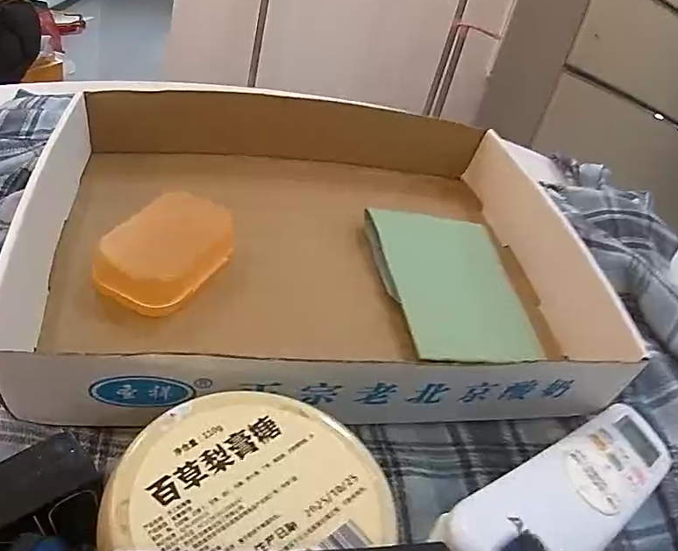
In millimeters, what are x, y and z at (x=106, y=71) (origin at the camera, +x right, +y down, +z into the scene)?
(-1037, -1004, 2239)

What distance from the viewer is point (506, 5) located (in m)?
1.378

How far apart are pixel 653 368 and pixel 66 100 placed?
1.291 ft

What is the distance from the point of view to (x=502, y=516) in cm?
13.6

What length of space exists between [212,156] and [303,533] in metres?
0.234

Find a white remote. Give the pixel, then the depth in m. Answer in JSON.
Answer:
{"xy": [561, 504], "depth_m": 0.148}

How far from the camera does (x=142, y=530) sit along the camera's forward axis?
96 millimetres

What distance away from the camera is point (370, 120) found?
305 mm

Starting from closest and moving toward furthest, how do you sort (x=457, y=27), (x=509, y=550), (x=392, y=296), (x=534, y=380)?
(x=509, y=550) → (x=534, y=380) → (x=392, y=296) → (x=457, y=27)

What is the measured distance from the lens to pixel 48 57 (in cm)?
182.3

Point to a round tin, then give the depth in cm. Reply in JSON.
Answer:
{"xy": [250, 486], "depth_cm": 11.1}

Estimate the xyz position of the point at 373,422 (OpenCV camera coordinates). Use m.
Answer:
(0.012, 0.050, 0.180)

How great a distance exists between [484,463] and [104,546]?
142mm

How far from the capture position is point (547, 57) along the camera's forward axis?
1135 millimetres

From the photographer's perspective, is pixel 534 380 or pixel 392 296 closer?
pixel 534 380

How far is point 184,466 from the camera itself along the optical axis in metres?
0.110

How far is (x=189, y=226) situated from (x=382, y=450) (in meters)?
0.117

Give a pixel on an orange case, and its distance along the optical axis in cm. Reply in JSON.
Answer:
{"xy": [164, 254], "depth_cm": 20.0}

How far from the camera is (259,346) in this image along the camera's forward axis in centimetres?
20.1

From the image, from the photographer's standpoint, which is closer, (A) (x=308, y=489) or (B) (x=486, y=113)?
(A) (x=308, y=489)
